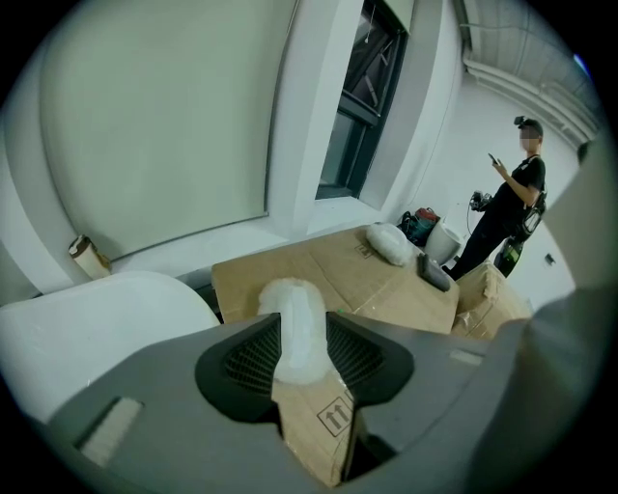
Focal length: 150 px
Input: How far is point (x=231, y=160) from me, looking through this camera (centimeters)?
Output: 43.2 centimeters
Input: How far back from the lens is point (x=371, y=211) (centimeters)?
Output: 107.1 centimeters
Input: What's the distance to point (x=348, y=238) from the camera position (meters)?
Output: 0.495 meters
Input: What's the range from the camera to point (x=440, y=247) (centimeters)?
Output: 140.9 centimeters
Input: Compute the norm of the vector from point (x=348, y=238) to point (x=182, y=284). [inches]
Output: 20.0 inches
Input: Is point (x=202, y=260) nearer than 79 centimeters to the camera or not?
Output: yes
